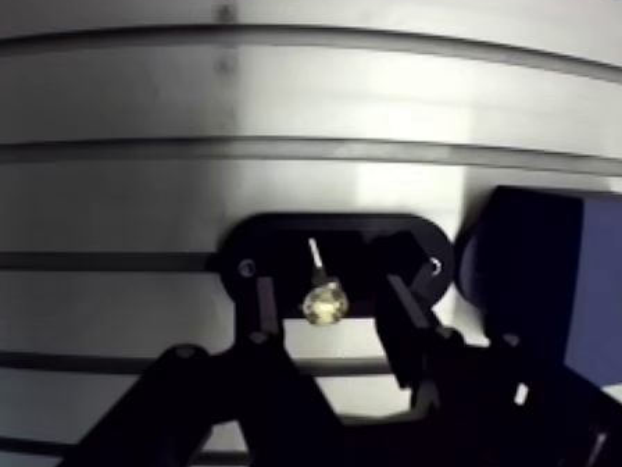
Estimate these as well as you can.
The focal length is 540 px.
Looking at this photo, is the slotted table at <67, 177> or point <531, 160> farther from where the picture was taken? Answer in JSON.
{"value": "point <531, 160>"}
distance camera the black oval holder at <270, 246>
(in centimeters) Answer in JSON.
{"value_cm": 22.1}
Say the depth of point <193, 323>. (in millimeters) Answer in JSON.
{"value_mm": 232}
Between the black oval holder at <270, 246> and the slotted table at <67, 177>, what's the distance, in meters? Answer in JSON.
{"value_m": 0.094}
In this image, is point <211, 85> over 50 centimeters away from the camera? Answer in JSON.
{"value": false}
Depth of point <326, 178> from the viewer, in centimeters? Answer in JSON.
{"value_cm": 23.1}
